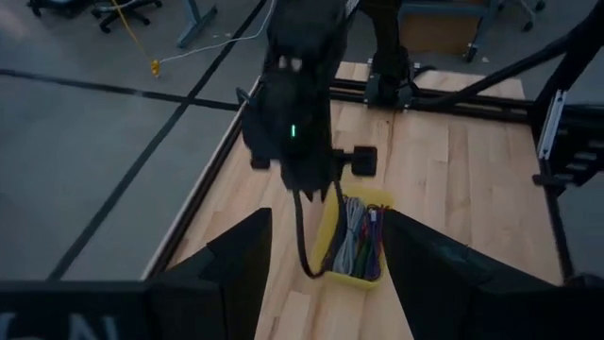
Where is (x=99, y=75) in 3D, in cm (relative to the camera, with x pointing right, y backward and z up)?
(-175.6, -259.6, 83.8)

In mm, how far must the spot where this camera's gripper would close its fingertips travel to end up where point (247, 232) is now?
37

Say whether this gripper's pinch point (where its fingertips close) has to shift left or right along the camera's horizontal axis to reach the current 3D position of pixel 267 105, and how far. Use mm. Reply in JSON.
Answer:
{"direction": "left", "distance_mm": 47}

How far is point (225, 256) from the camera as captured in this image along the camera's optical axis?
0.227ft

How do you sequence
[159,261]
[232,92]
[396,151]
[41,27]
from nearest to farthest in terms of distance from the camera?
1. [159,261]
2. [396,151]
3. [232,92]
4. [41,27]

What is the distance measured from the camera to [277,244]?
2.050ft

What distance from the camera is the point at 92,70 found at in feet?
8.702

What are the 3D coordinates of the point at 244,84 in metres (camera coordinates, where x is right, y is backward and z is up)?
(-0.466, -2.401, 0.694)

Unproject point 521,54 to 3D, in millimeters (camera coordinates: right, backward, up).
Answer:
(1712, -2381, 933)

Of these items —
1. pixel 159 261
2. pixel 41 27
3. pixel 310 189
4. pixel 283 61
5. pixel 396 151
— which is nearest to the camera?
pixel 283 61

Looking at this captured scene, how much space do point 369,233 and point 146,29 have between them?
3.332 metres

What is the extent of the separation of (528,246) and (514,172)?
0.613 feet

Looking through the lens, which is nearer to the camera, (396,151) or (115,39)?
(396,151)

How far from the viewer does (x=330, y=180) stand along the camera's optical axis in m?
0.386

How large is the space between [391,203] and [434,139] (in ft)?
0.858

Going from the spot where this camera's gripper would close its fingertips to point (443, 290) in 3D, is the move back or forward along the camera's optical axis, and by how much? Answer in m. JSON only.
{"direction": "back", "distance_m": 0.040}

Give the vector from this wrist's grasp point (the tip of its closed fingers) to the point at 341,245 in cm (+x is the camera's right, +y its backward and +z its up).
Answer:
(6.0, -47.2, -11.8)

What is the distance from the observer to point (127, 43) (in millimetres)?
2876

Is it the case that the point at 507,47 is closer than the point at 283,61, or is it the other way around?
the point at 283,61

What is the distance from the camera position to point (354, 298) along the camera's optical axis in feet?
1.810

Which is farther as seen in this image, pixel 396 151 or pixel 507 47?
pixel 507 47

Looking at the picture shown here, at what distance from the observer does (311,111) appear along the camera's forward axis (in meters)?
0.330

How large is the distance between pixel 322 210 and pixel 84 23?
12.456 feet

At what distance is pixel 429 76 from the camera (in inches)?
36.31

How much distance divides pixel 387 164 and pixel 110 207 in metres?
1.703

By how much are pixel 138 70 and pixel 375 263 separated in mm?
2783

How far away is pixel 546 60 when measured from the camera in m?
0.644
